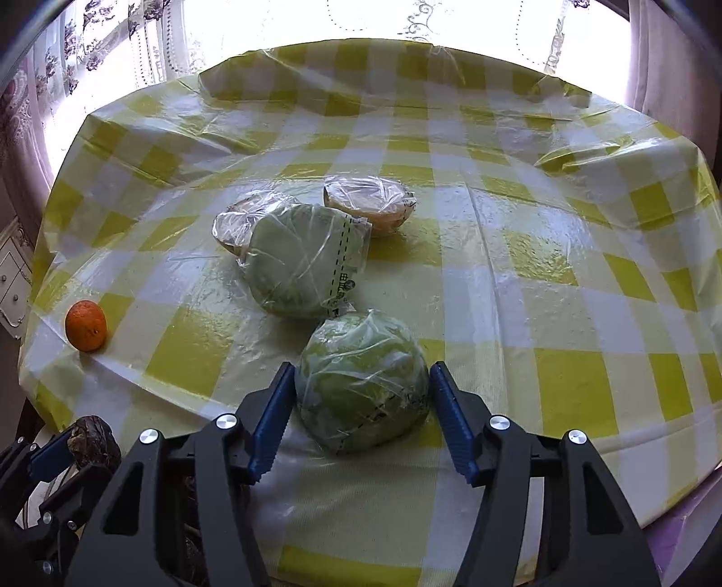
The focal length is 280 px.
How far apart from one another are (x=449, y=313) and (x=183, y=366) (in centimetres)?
15.5

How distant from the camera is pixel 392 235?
0.197 m

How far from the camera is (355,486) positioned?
95mm

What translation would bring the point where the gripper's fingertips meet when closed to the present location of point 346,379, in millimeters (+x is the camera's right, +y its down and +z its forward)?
(-7, -8, -34)

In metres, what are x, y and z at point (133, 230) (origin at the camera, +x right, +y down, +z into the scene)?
(-0.275, -0.083, 0.240)

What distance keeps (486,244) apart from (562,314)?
0.251ft

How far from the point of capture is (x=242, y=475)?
0.198ft

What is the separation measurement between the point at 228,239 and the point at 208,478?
14.6 centimetres

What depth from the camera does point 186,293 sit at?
0.169 m

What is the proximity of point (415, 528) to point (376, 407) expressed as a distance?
0.057 metres

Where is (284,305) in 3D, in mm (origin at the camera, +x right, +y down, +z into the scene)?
(-38, 3, 130)

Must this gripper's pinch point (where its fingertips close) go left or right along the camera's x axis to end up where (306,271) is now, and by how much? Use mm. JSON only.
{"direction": "left", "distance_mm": 28}

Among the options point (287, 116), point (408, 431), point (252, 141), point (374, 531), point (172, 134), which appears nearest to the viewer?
point (374, 531)

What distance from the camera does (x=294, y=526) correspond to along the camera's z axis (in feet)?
0.271

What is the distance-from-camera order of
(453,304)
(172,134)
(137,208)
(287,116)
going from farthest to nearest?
(287,116)
(172,134)
(137,208)
(453,304)

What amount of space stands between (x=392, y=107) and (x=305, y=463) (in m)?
0.494

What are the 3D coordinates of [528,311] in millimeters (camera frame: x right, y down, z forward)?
(102, 7, 149)

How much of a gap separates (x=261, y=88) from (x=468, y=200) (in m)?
0.437

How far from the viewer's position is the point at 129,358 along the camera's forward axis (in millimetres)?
132

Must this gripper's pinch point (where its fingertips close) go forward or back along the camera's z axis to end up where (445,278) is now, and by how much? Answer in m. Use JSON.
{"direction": "forward", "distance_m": 0.039}

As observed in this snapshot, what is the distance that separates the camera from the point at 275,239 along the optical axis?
0.135m

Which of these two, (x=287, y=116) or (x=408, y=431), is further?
(x=287, y=116)

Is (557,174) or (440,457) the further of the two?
(557,174)

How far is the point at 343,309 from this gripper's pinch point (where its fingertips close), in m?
0.034

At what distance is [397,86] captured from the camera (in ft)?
1.258

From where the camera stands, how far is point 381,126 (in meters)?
0.369

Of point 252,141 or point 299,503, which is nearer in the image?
point 299,503
